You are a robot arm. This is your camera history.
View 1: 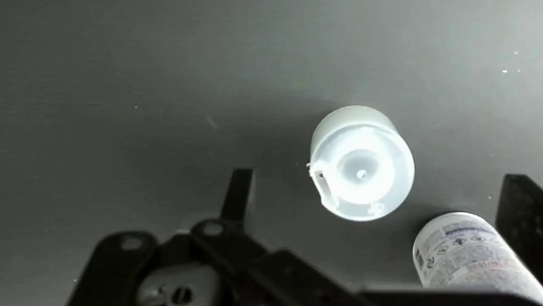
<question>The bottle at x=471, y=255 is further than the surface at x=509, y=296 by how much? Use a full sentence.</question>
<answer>Behind the surface at x=509, y=296, at a greater camera distance, sits the bottle at x=471, y=255, by 16.6 centimetres.</answer>
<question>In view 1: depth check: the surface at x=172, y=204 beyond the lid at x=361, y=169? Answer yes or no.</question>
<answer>yes</answer>
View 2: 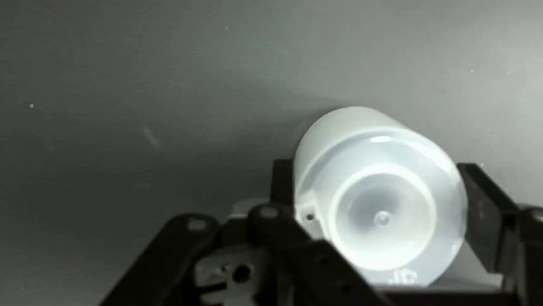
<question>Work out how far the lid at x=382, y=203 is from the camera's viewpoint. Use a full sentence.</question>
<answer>The camera sees the lid at x=382, y=203 at a depth of 15.6 centimetres.</answer>
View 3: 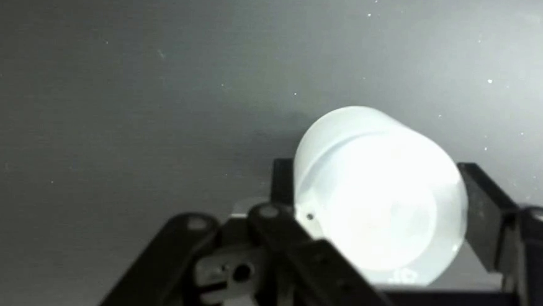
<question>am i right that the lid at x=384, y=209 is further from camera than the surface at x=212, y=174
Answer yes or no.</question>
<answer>no</answer>
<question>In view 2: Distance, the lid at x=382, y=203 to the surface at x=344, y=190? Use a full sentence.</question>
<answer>The real-world distance between the lid at x=382, y=203 and the surface at x=344, y=190 is approximately 1.4 centimetres.</answer>
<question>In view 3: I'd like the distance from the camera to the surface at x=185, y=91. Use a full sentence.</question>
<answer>From the lens, the surface at x=185, y=91 is about 43.0 centimetres away.</answer>
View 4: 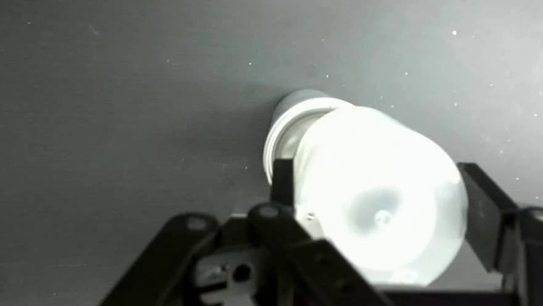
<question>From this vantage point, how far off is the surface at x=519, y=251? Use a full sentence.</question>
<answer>The distance from the camera to the surface at x=519, y=251 is 10.1 centimetres.</answer>
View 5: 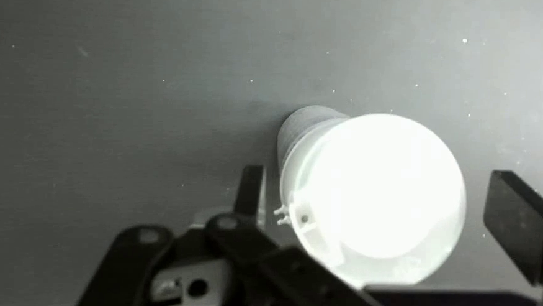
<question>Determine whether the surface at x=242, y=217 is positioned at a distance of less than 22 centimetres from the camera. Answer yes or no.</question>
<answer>yes</answer>
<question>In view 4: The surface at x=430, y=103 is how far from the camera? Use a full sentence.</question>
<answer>The distance between the lens and the surface at x=430, y=103 is 38.4 centimetres.</answer>
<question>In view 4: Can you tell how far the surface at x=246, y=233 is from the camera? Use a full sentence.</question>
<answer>From the lens, the surface at x=246, y=233 is about 12.1 centimetres away.</answer>
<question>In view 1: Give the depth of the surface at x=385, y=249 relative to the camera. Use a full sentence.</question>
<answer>The estimated depth of the surface at x=385, y=249 from the camera is 32.7 centimetres.</answer>
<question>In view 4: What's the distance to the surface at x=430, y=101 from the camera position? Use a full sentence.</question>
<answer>The camera is separated from the surface at x=430, y=101 by 38.4 centimetres.</answer>
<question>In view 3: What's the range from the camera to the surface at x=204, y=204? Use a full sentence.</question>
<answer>Relative to the camera, the surface at x=204, y=204 sits at a depth of 44.3 centimetres.</answer>
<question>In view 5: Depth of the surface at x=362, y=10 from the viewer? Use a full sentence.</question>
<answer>The scene depth at the surface at x=362, y=10 is 35.2 centimetres.</answer>
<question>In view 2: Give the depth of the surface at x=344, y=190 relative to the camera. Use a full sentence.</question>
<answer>The surface at x=344, y=190 sits 15.6 centimetres from the camera.</answer>
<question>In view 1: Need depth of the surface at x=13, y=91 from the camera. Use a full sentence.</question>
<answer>The range from the camera to the surface at x=13, y=91 is 32.4 centimetres.</answer>
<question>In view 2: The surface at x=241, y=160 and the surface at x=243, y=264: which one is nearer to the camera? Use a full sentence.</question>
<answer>Of the two, the surface at x=241, y=160 and the surface at x=243, y=264, the one nearest the camera is the surface at x=243, y=264.</answer>
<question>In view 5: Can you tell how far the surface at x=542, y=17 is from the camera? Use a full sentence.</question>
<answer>The depth of the surface at x=542, y=17 is 35.2 centimetres.</answer>
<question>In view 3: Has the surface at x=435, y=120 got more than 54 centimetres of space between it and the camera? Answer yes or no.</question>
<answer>no</answer>
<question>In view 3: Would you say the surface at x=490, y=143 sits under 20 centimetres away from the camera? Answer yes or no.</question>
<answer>no</answer>
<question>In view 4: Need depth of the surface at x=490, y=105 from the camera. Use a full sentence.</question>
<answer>In camera coordinates, the surface at x=490, y=105 has a depth of 38.3 centimetres.</answer>
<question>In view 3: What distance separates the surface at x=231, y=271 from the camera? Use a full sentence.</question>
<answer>Seen from the camera, the surface at x=231, y=271 lies at a depth of 11.7 centimetres.</answer>
